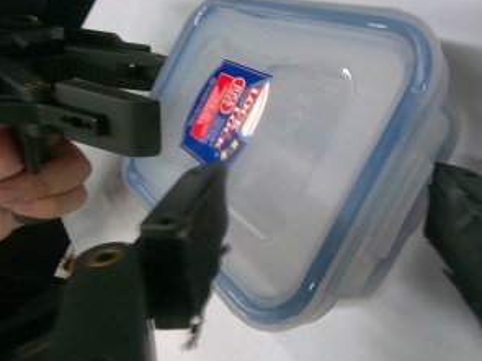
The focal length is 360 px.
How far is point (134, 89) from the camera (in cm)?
19.7
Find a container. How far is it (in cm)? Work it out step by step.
Position in the image: (301, 87)
Edge pixels: (224, 301), (351, 7)
Size in pixels = sqrt((351 - 224)^2 + (301 - 7)^2) = 320 px
Physical size: about 9.2 cm
Distance = focal length * physical size / size in pixels = 360 * 9.2 / 320 = 10.3 cm
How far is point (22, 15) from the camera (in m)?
0.193
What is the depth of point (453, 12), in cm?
13.8
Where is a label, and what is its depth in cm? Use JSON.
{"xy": [226, 113], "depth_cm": 12.3}
